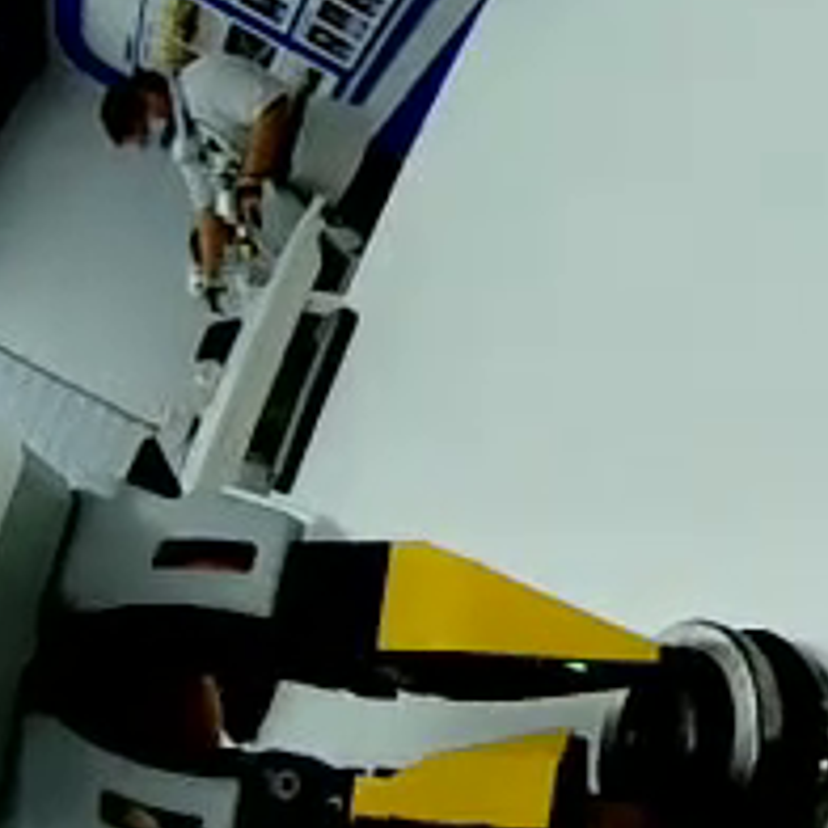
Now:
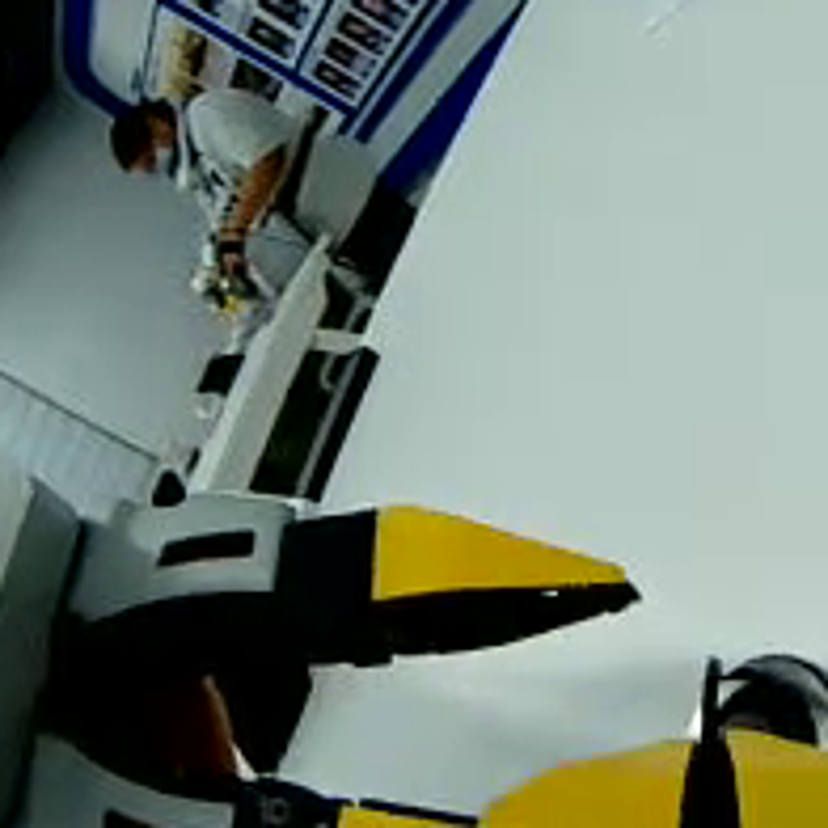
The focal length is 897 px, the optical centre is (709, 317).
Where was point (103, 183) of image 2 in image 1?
[98, 156]
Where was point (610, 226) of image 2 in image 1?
[578, 175]
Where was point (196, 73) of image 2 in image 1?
[189, 40]
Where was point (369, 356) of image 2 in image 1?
[349, 316]
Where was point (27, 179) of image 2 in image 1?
[23, 154]
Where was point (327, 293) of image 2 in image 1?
[321, 255]
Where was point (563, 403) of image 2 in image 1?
[528, 356]
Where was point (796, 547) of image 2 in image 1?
[744, 502]
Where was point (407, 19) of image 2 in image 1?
out of view
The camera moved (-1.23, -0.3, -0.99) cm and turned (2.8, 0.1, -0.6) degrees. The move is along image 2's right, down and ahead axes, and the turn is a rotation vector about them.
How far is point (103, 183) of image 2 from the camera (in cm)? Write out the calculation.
In image 1: (98, 156)
Lens distortion: too large to triangulate
Depth by eye ≈ 385.8 cm
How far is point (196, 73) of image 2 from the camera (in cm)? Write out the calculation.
In image 1: (189, 40)
Lens distortion: too large to triangulate
Depth by eye ≈ 351.9 cm
